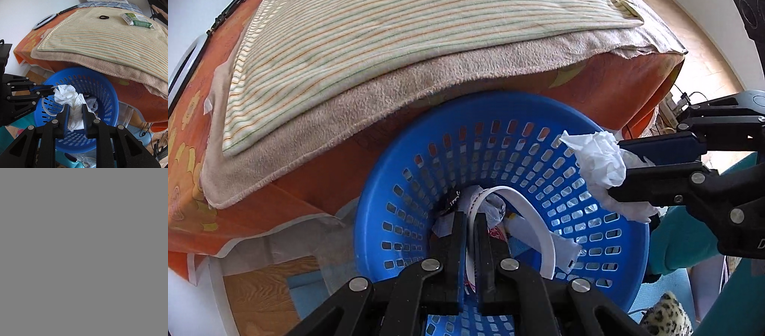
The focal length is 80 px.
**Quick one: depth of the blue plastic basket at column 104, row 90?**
24.2 centimetres or so.

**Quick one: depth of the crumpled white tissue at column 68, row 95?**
12.0 centimetres or so.

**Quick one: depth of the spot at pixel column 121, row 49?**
16.1 centimetres or so.

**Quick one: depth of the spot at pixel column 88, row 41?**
19.8 centimetres or so.

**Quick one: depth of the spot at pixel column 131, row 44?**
16.3 centimetres or so.

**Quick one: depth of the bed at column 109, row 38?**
18.4 centimetres or so.

